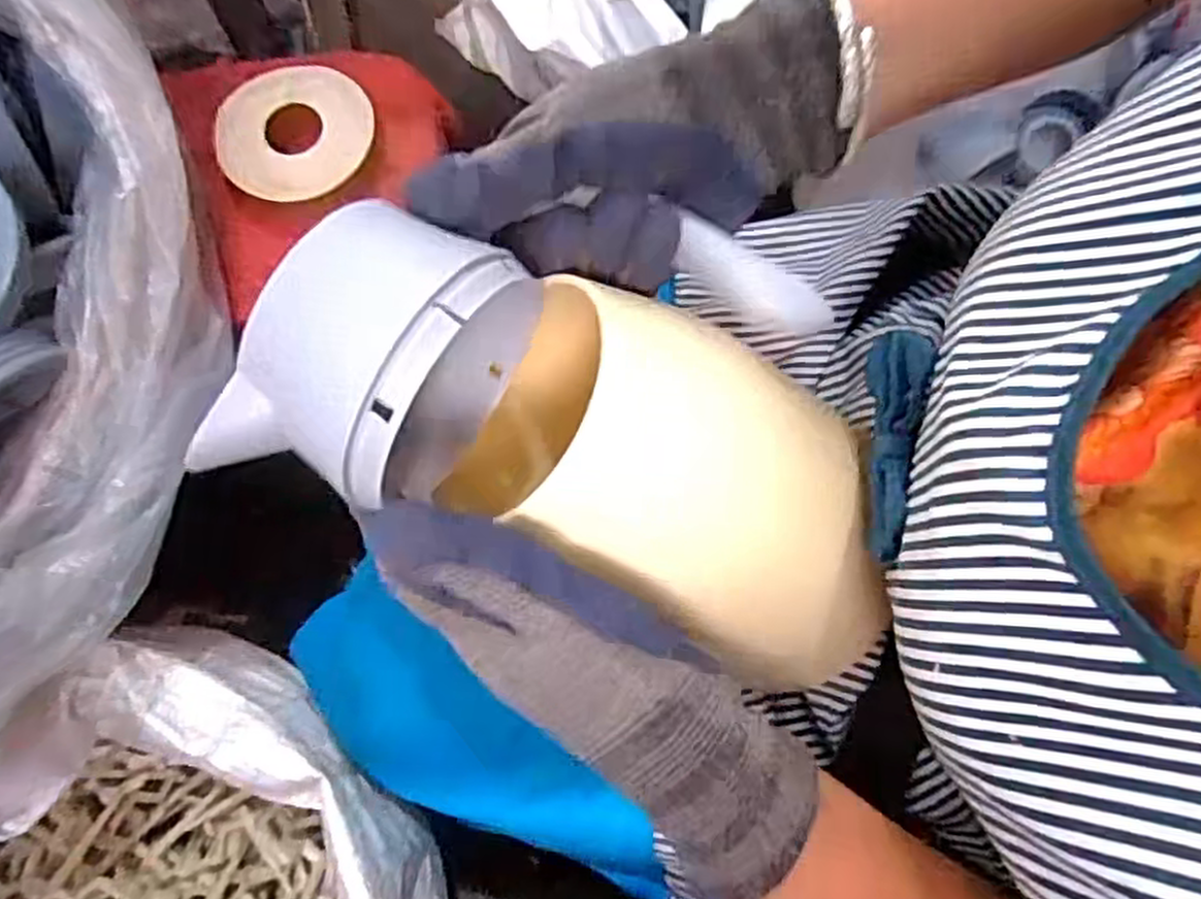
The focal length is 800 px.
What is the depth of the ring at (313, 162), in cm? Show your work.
Opposite edges: (213, 133), (374, 133)
True size ≈ 10.2 cm
Size in pixels = 374 − 213 = 161 px
Distance = focal length × true size / size in pixels = 800 × 10.2 / 161 = 50.7 cm
